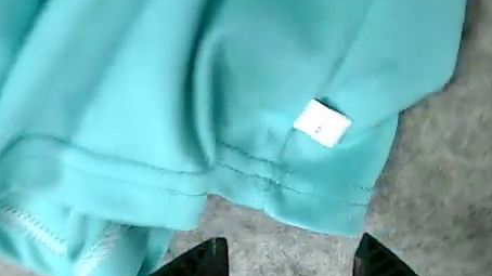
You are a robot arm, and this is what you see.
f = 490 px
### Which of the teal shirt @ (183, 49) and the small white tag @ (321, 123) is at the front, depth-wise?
the teal shirt

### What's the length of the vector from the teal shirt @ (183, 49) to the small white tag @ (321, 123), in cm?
5.3cm

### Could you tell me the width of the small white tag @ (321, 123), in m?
0.016m

